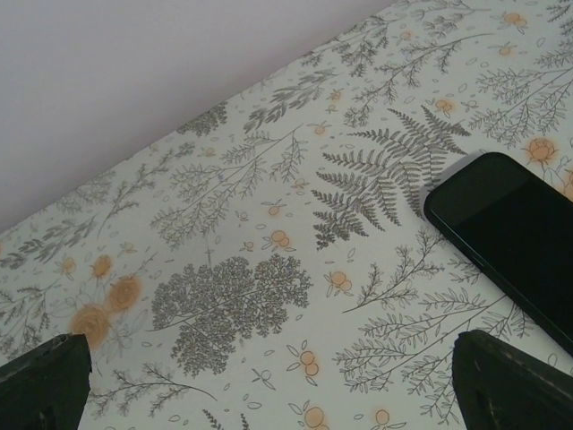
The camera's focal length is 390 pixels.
how far till the fingertips are even with the phone located at x=551, y=255
Use cm.
around 14.4cm
Left or right: where is the phone located at x=551, y=255 relative to the jaws?
right
